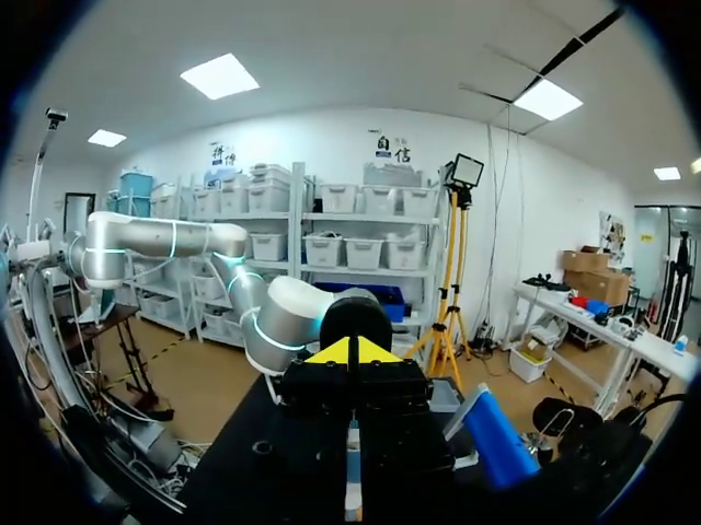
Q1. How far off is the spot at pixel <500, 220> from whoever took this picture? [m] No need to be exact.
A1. Somewhere near 2.2 m.

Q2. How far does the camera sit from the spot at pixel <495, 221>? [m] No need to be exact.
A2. It's about 2.2 m away.

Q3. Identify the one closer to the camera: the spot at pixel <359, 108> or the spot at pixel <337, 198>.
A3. The spot at pixel <337, 198>.

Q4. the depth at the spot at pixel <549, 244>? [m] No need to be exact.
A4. 2.2 m, roughly.

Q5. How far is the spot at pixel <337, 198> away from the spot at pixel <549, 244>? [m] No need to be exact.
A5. Around 2.7 m, point to point.

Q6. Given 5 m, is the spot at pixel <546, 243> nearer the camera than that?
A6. Yes.

